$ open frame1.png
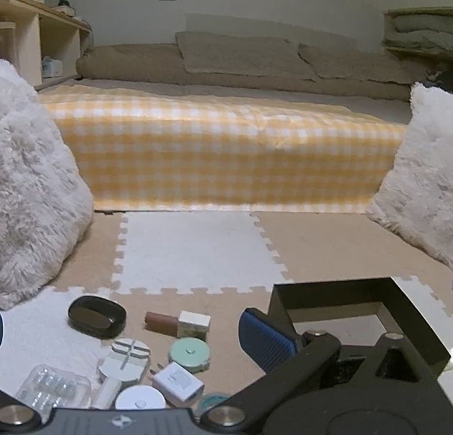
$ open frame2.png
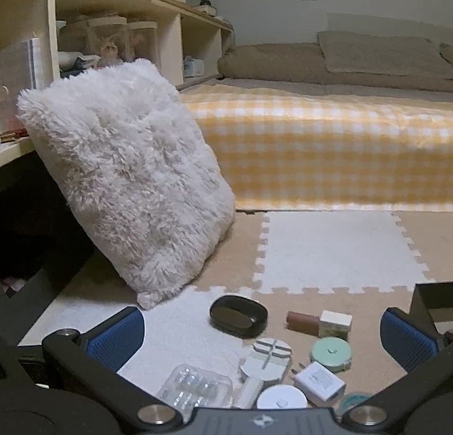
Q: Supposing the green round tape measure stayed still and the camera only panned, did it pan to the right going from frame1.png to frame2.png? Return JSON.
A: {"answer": "no"}
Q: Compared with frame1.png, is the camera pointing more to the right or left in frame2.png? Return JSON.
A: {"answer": "left"}
